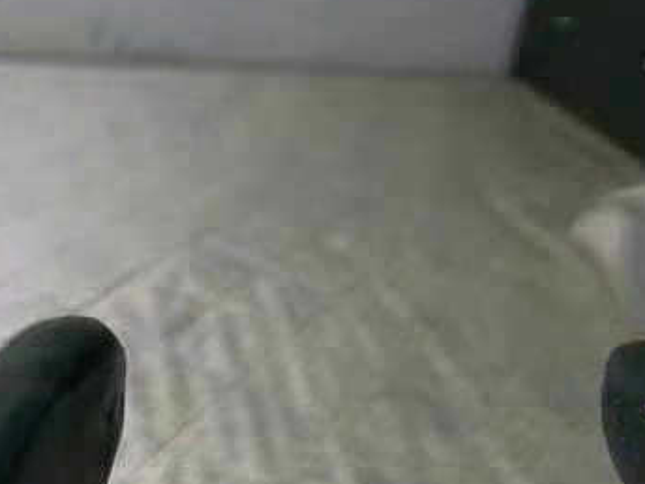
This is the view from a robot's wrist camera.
Operator: Would pixel (147,325) be farther from the viewpoint than pixel (390,205)? Reply YES or NO.
Robot: NO
Operator: From where the camera is, is pixel (12,134) the more distant one compared to pixel (404,458)? Reply YES or NO.
Robot: YES
Operator: How much is the distance from pixel (390,205) to pixel (12,134)? Tell me briefly.
Robot: That's roughly 21.4 inches.
